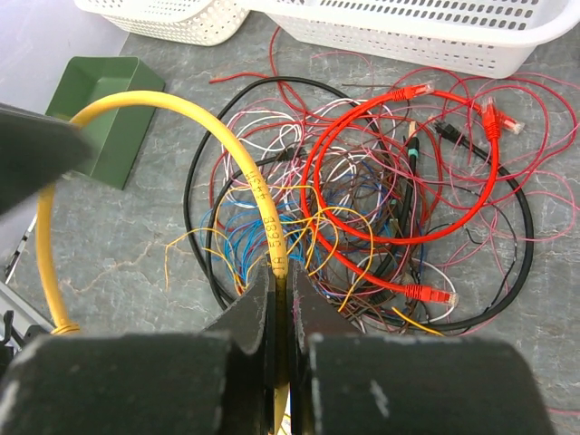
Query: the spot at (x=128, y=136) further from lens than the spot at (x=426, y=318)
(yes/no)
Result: Yes
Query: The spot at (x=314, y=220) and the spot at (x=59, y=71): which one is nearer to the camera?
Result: spot at (x=314, y=220)
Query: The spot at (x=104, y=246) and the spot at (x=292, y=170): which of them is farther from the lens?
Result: spot at (x=104, y=246)
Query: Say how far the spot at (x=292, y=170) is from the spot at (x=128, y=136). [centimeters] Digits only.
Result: 27.4
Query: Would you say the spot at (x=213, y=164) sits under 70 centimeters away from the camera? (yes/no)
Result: Yes
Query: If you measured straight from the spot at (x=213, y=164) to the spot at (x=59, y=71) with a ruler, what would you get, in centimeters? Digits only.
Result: 41.0
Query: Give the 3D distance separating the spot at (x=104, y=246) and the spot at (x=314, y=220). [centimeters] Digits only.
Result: 34.0
